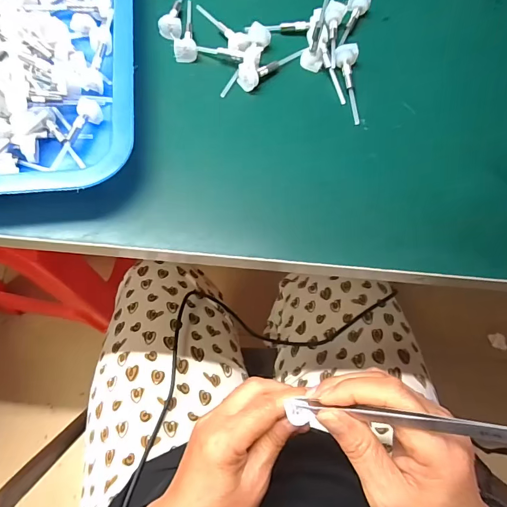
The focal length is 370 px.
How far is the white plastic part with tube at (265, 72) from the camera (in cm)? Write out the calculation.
Edges: (220, 97), (304, 49)
Physical size ≈ 7.8 cm
Size in the image = sqrt((304 - 220)^2 + (97 - 49)^2) = 97 px
Distance = focal length * physical size / size in the image = 370 * 7.8 / 97 = 29.8 cm
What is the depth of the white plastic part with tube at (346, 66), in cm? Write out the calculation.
Edges: (353, 43), (354, 125)
Physical size ≈ 6.5 cm
Size in the image = sqrt((354 - 353)^2 + (125 - 43)^2) = 82 px
Distance = focal length * physical size / size in the image = 370 * 6.5 / 82 = 29.3 cm
